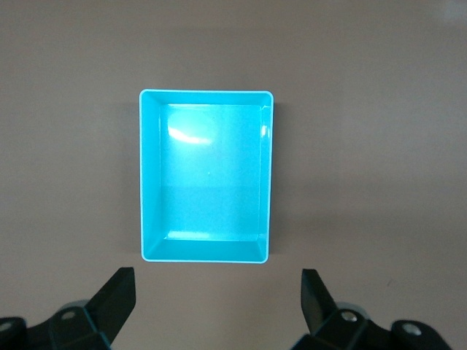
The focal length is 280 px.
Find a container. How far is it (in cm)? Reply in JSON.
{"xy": [204, 175], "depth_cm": 62.1}
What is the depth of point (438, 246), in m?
0.64
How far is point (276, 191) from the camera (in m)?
0.62
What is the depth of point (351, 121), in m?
0.61
